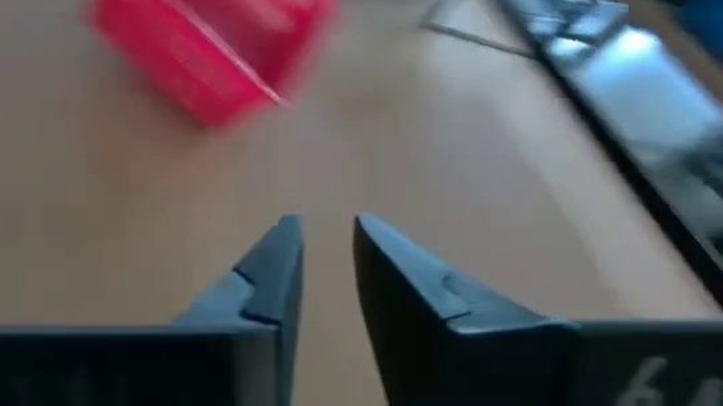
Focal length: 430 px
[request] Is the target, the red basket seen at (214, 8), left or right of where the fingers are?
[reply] Left.
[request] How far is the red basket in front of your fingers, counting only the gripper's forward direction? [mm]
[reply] 158mm.
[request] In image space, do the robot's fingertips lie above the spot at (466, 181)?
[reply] No.
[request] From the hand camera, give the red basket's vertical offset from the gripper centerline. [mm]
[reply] Up 55mm.
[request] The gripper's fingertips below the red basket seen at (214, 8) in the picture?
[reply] Yes.
